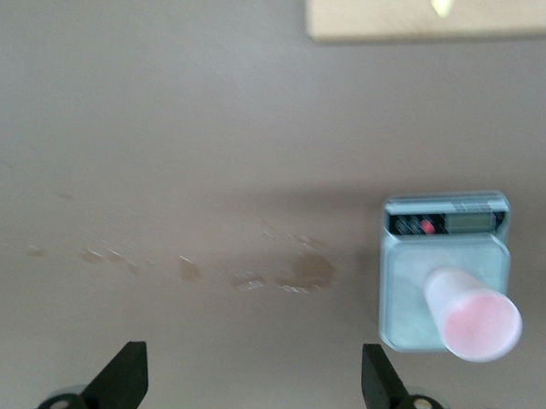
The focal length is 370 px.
The point at [122, 286] appears at a camera distance of 50 centimetres.
From the lens, the point at [370, 162] is about 44 centimetres away.
Of the point at [46, 214] and the point at [520, 63], the more distant from the viewpoint is the point at [46, 214].
From where the picture was taken, the point at [178, 121] is about 44 centimetres away.
As far as I can tell, the point at [504, 364] is 49 centimetres from the camera.
Going straight from the point at [478, 135] to the point at [122, 286] covers 50 centimetres.
The depth of the point at [478, 135] is 42 centimetres.
